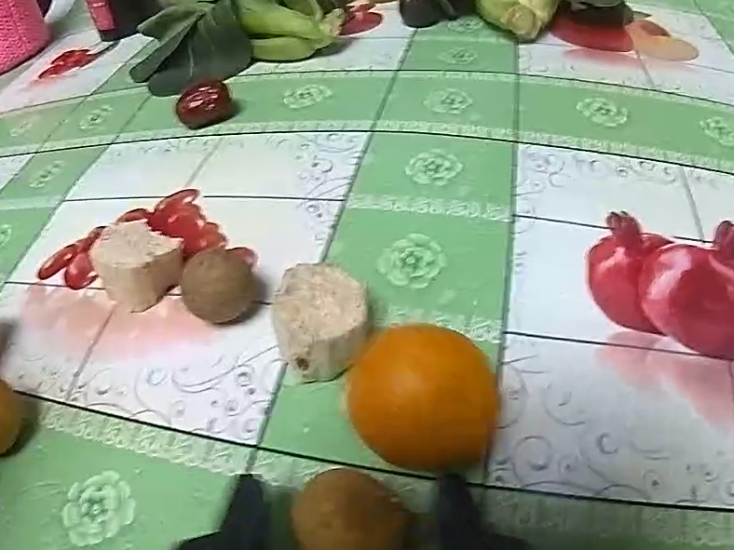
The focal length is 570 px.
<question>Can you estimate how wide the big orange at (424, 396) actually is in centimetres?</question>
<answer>3.4 cm</answer>
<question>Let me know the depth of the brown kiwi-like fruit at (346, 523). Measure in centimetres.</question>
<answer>10.9 cm</answer>
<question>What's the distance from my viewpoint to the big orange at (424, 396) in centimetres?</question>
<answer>11.7 cm</answer>
